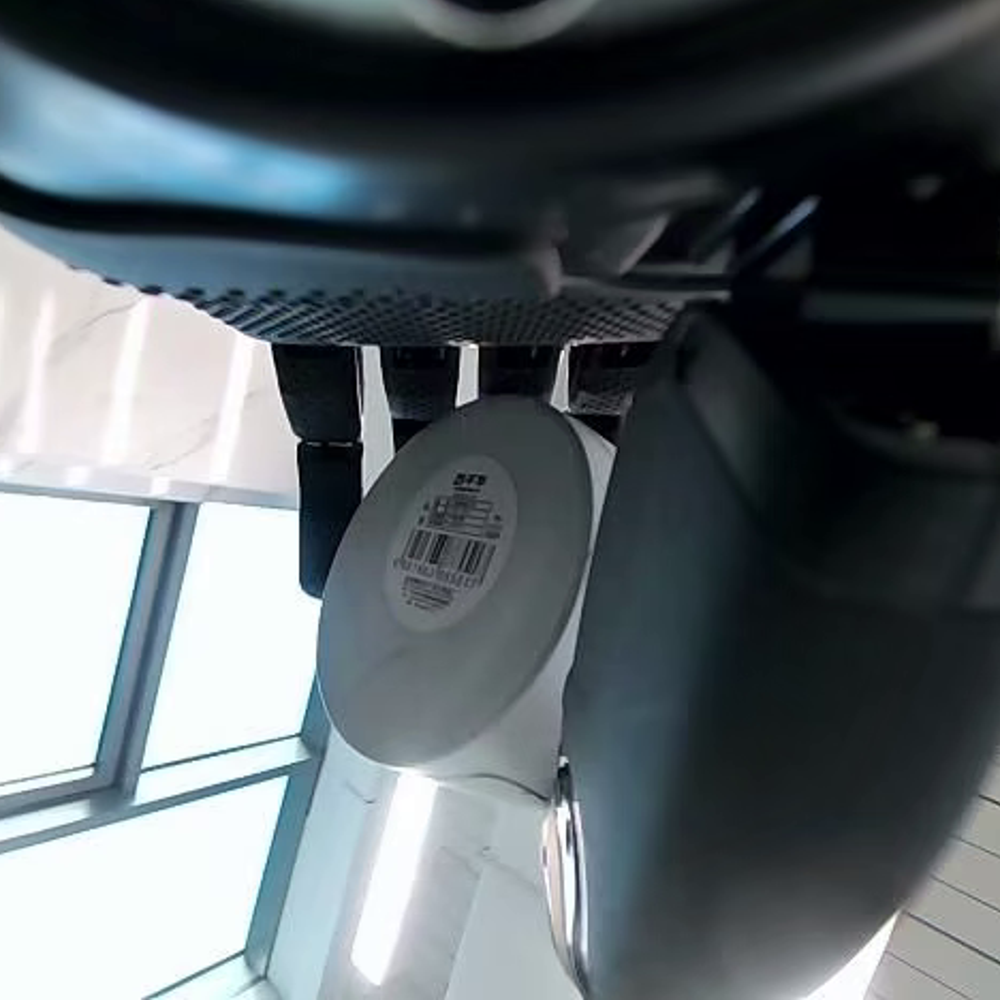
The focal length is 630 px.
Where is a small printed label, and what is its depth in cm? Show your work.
Pixel: (454, 539)
Edge pixels: (410, 627), (492, 463)
Apparent span = √((492 - 410)² + (627 - 463)²) = 183 px
Actual span ≈ 3.0 cm
Depth = focal length · actual span / apparent span = 630 · 3.0 / 183 = 10.3 cm
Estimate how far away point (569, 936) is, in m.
0.077
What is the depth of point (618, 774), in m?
0.060
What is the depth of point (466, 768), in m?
0.088
